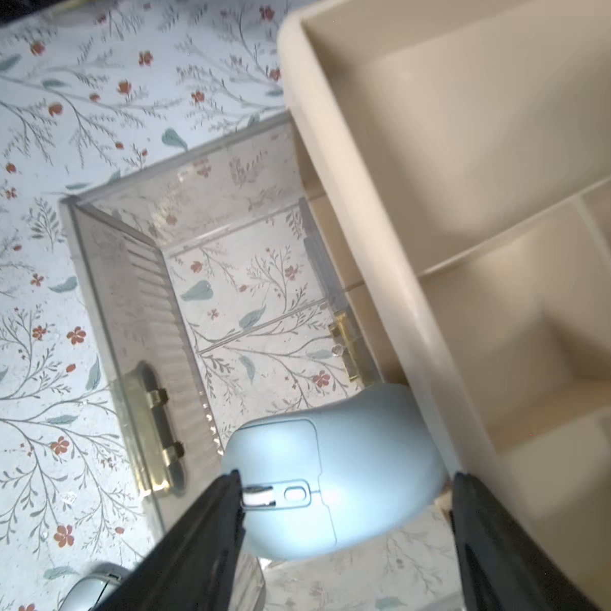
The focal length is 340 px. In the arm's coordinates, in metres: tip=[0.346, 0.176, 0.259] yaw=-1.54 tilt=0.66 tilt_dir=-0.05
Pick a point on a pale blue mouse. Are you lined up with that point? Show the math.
Pale blue mouse: at (352, 439)
Spot straight below the gripper: (345, 454)
Gap right in the image ~ 0.003 m
Gap up in the image ~ 0.005 m
Image right, in the arm's axes = (cos(yaw), sin(yaw)) = (cos(-1.54), sin(-1.54)) = (0.031, -1.000)
Image up, in the arm's axes = (-sin(yaw), cos(yaw)) = (1.000, 0.031)
Move = gap right * image right + gap up * image up = 0.003 * (0.031, -1.000) + 0.005 * (1.000, 0.031) = (0.005, -0.003) m
Target = tip + move = (0.346, 0.176) + (0.005, -0.003) = (0.351, 0.173) m
Length of the move = sqrt(0.005**2 + (-0.003)**2) = 0.006 m
Lined up (within 0.02 m)? 0.006 < 0.02, so yes
